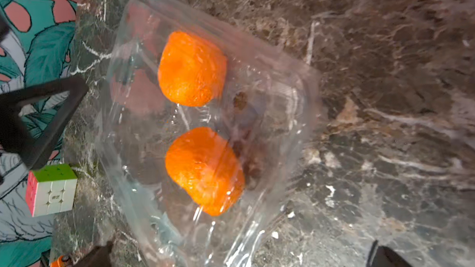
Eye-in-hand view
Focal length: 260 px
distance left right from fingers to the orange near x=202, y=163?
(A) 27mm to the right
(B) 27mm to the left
B
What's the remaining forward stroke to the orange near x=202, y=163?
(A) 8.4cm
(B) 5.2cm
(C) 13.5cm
A
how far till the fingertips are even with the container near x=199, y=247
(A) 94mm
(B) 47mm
A
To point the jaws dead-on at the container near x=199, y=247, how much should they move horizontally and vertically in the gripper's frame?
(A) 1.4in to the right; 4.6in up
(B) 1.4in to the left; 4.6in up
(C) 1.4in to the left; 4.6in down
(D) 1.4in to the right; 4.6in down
C
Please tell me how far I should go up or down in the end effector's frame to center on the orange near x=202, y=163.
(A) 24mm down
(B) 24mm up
A
